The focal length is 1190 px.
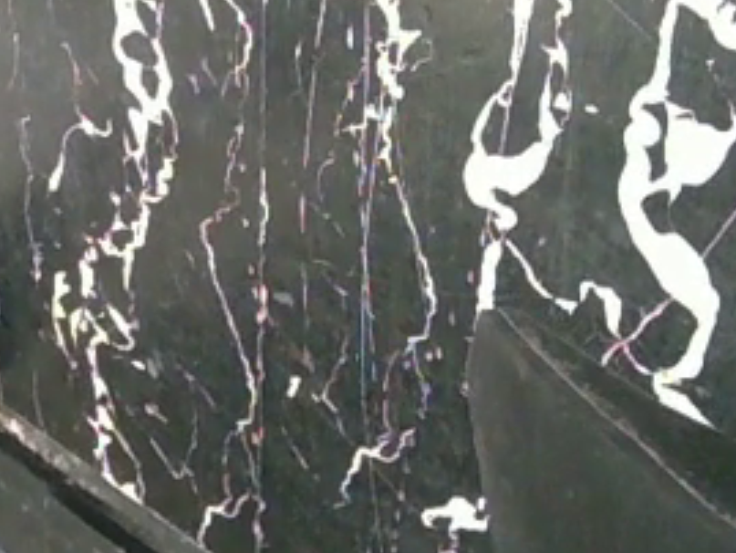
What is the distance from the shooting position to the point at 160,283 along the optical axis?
1.271 ft

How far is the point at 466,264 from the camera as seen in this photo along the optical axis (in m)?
0.30

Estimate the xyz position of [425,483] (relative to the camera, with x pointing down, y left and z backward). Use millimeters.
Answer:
(56, -15, -337)

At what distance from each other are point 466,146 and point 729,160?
0.207 ft

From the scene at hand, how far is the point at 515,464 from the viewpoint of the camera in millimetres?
131

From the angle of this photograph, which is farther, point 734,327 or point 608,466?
point 734,327

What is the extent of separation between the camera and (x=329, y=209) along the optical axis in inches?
12.67

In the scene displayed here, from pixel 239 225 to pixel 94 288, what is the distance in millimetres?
89

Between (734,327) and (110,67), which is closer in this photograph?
(734,327)

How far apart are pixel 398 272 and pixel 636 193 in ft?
0.25

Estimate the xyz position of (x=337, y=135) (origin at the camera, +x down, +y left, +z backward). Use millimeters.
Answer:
(-37, 9, -310)

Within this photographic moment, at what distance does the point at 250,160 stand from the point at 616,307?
4.51 inches

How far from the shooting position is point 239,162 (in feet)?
1.11

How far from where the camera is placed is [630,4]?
0.24 metres

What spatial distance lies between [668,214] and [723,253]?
0.52 inches

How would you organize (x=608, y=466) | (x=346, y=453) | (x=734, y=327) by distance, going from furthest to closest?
(x=346, y=453) > (x=734, y=327) > (x=608, y=466)

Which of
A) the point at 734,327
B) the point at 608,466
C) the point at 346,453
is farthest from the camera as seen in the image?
the point at 346,453

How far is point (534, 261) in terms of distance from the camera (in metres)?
0.28

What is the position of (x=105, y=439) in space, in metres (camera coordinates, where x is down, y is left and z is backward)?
(0.062, 0.100, -0.447)

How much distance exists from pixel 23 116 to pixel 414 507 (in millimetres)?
190

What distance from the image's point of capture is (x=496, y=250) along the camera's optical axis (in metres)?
0.29

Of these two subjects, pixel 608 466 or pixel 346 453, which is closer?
pixel 608 466

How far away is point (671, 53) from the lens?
0.24 m
